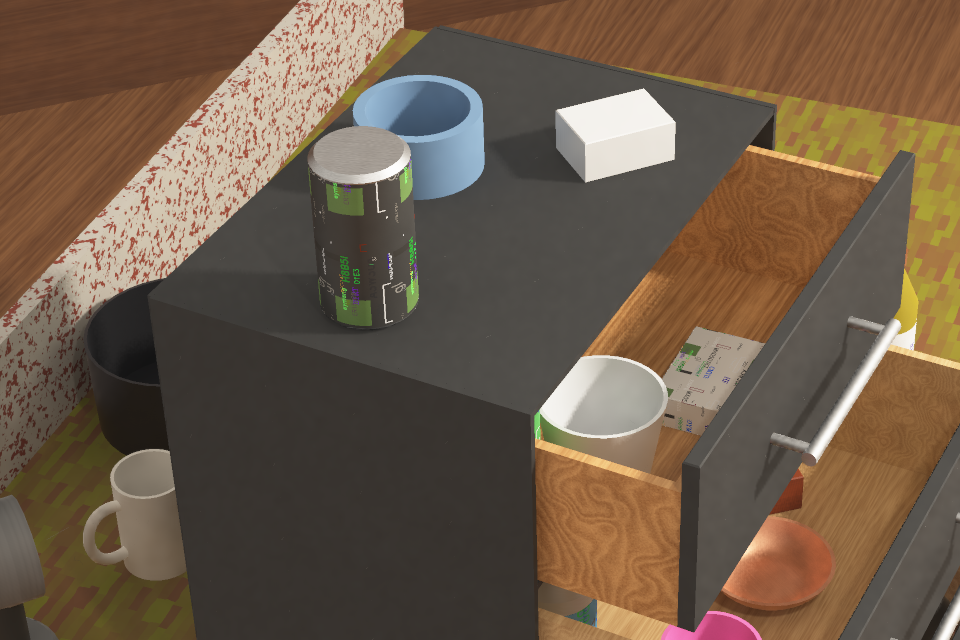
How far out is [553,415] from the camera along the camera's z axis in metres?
1.59

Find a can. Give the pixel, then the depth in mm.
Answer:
(364, 227), 1461 mm

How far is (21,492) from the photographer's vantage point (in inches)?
82.24

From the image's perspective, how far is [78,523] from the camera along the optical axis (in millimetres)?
2052

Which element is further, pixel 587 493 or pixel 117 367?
pixel 117 367

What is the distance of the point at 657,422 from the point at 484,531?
137 mm

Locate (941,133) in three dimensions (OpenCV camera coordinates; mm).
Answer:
(508, -205, 2530)

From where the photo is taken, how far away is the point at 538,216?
161.6 centimetres

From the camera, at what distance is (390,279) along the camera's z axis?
4.889ft

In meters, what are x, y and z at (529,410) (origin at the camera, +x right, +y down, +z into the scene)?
(0.031, 0.057, 1.441)

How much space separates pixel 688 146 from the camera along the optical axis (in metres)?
1.68

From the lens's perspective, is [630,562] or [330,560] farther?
[330,560]

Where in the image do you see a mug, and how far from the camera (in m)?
(142, 518), 1.947 m

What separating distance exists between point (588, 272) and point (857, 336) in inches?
9.14

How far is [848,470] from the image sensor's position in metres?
1.84

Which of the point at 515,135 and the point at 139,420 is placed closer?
the point at 515,135

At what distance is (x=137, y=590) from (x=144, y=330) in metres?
0.32

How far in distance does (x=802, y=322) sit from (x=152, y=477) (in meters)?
0.70

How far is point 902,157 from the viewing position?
5.500 ft
